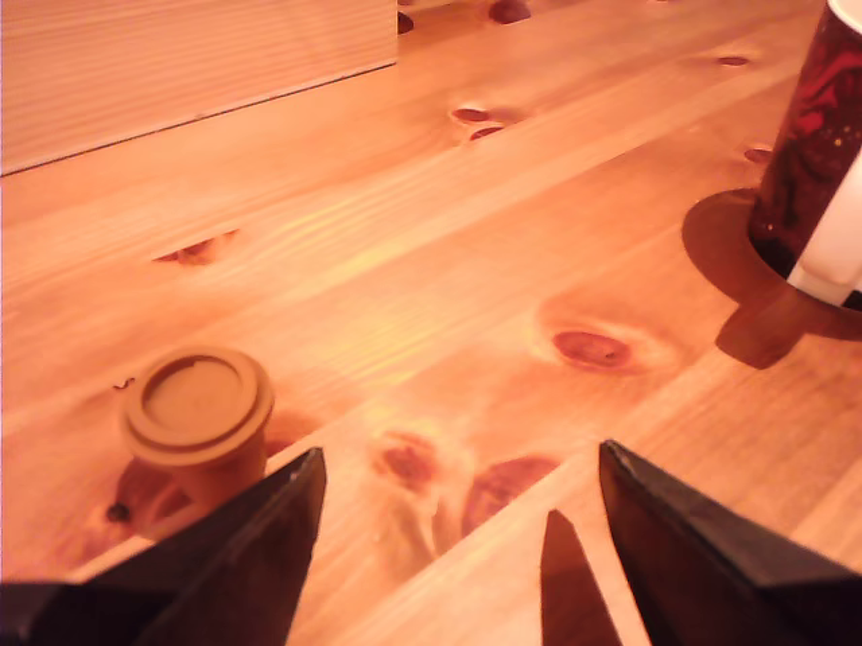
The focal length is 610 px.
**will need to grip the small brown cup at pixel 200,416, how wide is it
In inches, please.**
~1.3 in.

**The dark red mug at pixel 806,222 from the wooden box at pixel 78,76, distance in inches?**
~10.1 in.

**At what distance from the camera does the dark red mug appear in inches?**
~7.5 in.

